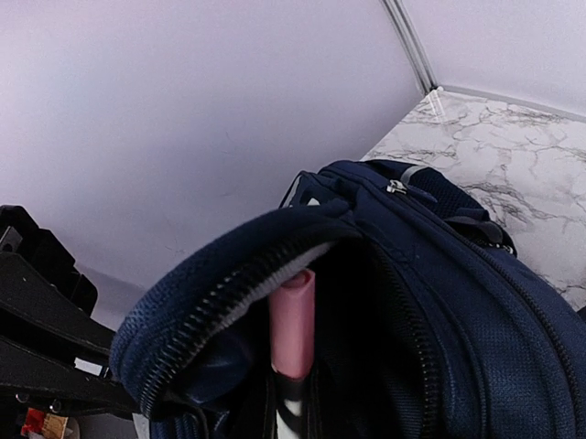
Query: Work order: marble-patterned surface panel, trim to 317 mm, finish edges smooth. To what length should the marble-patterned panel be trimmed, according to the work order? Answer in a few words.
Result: 317 mm
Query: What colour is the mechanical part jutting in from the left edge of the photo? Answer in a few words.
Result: Black
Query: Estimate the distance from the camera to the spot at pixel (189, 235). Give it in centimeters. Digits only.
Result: 55.1
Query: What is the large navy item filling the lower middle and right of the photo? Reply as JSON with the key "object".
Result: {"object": "backpack"}
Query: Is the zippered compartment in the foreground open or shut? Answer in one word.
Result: Open
